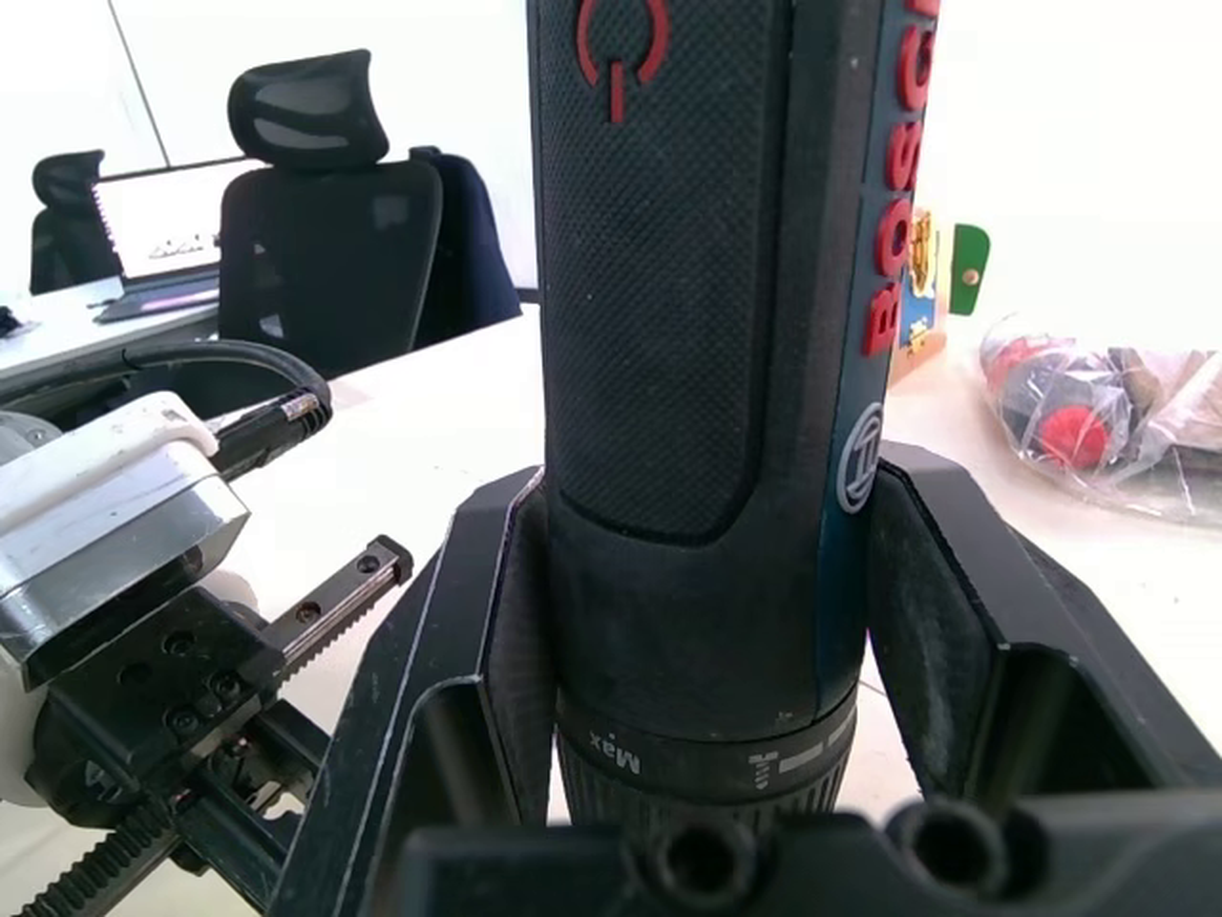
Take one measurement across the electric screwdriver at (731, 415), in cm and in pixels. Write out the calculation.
Physical size ≈ 3.3 cm
Edges: (547, 415), (881, 415)
Apparent size = 881 - 547 = 334 px
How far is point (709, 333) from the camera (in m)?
0.066
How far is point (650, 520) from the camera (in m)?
0.074
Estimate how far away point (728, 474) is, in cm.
7.0
